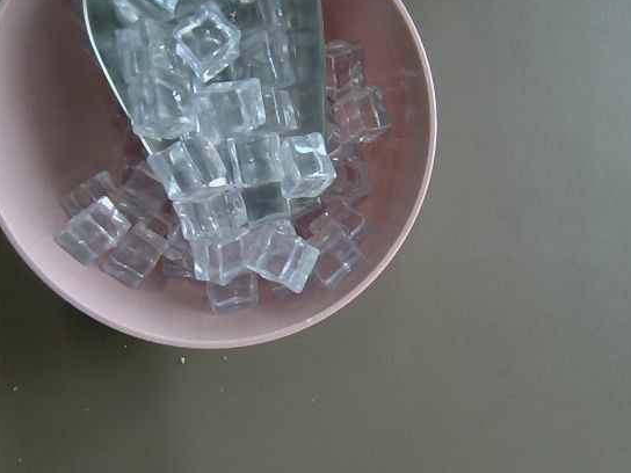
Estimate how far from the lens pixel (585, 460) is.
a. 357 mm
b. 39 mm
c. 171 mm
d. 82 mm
a
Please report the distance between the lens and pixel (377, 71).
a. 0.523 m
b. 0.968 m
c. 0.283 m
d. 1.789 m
c
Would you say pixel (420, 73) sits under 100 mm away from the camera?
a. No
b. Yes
a
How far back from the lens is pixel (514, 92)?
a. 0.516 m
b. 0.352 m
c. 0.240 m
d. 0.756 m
b
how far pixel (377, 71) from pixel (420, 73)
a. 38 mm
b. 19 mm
a
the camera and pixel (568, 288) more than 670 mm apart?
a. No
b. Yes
a
